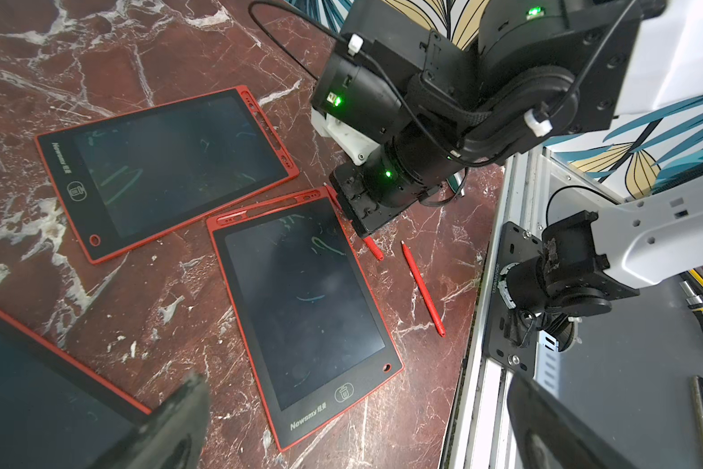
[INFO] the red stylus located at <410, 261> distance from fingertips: 303 millimeters
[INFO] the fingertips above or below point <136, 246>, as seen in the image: below
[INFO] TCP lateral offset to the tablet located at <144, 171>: 228 millimeters to the left
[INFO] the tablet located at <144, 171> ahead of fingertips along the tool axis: 246 millimeters
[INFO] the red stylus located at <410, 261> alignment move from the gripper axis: 69 millimeters to the right and 140 millimeters down
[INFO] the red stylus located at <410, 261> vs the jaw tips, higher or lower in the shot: higher
